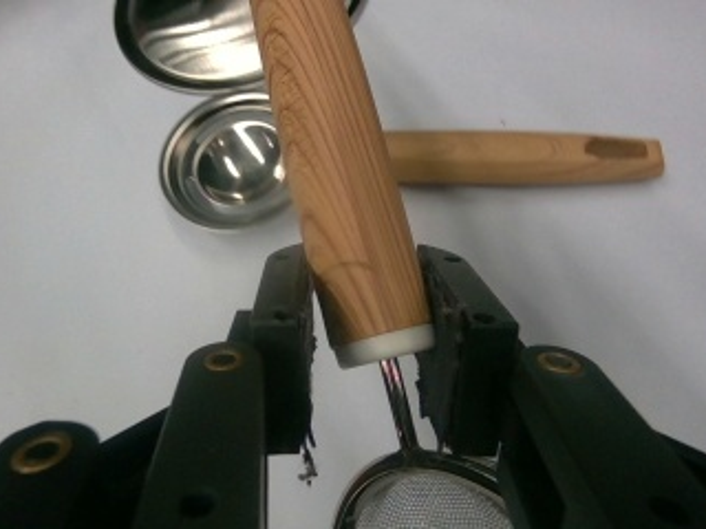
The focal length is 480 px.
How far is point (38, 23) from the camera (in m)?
0.284
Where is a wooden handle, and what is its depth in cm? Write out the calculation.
Position in the image: (343, 186)
Edges: (289, 187), (388, 162)
Size in the image = √((388 - 289)² + (187 - 162)²) = 102 px
Actual size ≈ 2.2 cm
Distance = focal length × actual size / size in the image = 480 × 2.2 / 102 = 10.4 cm
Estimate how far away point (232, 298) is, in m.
0.203
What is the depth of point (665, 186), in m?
0.187
